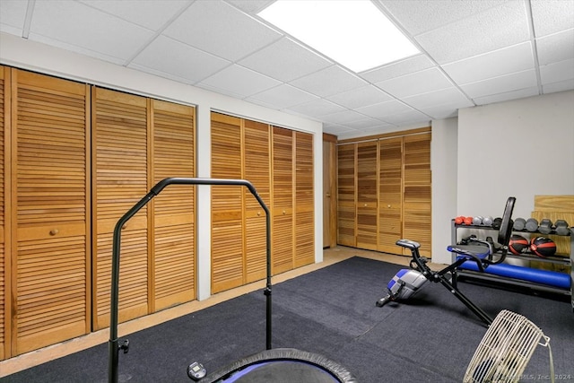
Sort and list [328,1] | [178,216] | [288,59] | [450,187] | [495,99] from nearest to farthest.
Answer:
[328,1] < [288,59] < [178,216] < [495,99] < [450,187]

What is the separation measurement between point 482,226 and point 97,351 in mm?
4822

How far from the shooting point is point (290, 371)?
1.66m

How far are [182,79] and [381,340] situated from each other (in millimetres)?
3463

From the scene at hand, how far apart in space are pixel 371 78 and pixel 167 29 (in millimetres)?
2171

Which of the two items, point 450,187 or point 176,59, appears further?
point 450,187

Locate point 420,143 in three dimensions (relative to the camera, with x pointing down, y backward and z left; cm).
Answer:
(-96, -543, -264)

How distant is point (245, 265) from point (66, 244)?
7.06 ft

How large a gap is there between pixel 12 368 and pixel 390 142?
6192 mm

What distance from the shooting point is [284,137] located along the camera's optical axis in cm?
467

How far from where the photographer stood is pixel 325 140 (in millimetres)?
6383

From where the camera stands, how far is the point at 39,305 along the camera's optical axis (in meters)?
2.42

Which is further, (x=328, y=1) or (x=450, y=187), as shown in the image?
(x=450, y=187)

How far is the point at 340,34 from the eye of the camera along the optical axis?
2.27 metres

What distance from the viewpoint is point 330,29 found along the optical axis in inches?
86.3

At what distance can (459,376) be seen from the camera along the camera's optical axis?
6.62ft

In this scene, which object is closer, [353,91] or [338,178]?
[353,91]

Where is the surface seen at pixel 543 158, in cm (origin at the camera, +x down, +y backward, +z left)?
(-46, -377, -353)

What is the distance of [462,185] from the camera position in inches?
176

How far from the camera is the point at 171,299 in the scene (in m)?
3.28

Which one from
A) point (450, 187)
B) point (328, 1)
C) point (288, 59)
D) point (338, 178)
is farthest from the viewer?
point (338, 178)

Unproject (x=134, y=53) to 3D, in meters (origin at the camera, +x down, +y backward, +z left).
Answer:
(-1.30, -2.57, 1.44)

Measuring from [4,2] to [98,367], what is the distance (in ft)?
8.93
